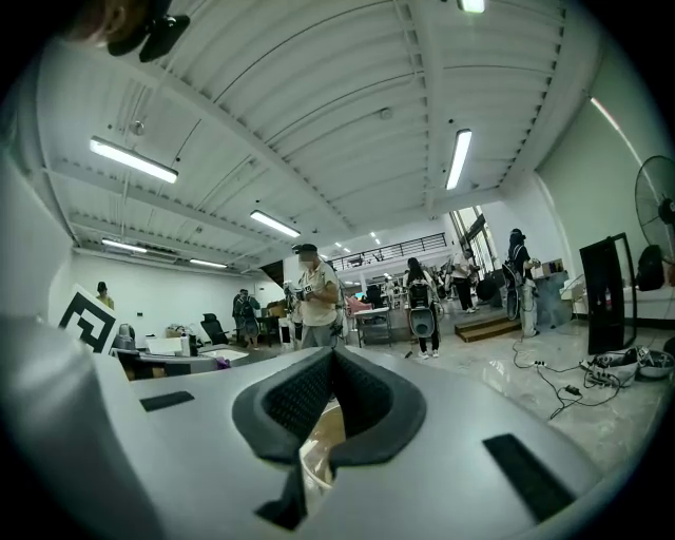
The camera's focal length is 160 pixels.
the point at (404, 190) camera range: 2.65 m
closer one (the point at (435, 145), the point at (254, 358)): the point at (254, 358)
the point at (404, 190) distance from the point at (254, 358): 3.18 m
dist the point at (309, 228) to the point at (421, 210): 2.57 m
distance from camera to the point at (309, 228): 3.59 m
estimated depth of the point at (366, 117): 1.31 m
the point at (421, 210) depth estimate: 3.21 m
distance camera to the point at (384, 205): 3.08 m
